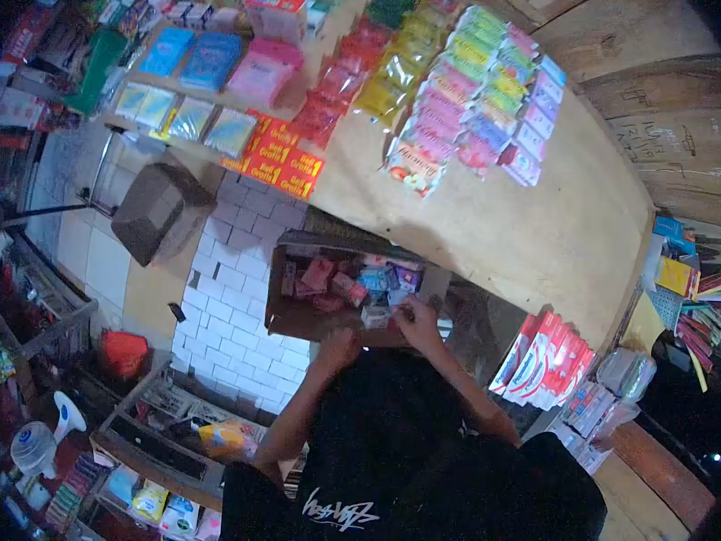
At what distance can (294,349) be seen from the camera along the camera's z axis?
1404 mm

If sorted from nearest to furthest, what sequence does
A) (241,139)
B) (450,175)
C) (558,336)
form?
(241,139), (450,175), (558,336)

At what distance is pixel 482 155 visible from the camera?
1.462 feet

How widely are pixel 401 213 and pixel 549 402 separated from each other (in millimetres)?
674

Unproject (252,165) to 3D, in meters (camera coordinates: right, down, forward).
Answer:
(-0.188, -0.184, 0.434)

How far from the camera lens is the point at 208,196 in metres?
1.150

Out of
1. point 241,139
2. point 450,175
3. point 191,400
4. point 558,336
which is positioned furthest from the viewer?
point 191,400

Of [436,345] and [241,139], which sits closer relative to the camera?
[241,139]

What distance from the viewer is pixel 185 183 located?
1077mm

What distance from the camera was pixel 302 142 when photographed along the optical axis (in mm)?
432

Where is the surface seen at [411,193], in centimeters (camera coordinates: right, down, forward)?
(9.3, -14.0, 48.2)

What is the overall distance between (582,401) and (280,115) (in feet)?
4.036

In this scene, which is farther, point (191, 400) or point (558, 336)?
point (191, 400)

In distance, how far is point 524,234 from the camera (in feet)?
1.749

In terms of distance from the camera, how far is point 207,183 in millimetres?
1132

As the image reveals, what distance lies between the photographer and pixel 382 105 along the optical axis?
406 millimetres

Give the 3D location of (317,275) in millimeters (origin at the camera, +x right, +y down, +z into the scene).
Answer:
(-116, 13, 750)

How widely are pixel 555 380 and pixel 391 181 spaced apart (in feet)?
2.213

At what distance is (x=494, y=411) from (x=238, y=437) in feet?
3.728

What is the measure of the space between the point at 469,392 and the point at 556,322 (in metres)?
0.347

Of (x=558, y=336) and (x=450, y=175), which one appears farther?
(x=558, y=336)

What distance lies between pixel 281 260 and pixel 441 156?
0.502m

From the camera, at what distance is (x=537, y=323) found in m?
0.603
